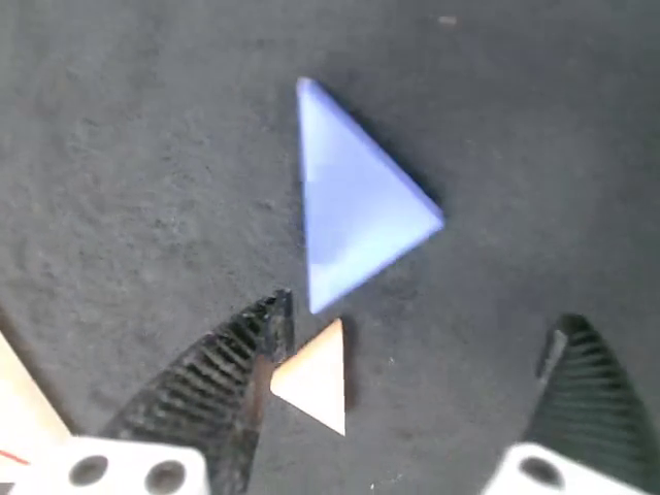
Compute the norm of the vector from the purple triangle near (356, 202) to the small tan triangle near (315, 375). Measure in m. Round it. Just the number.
0.07
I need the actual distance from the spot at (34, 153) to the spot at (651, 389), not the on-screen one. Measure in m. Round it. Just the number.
0.21
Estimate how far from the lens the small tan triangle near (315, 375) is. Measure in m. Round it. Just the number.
0.16
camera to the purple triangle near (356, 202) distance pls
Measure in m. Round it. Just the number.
0.12
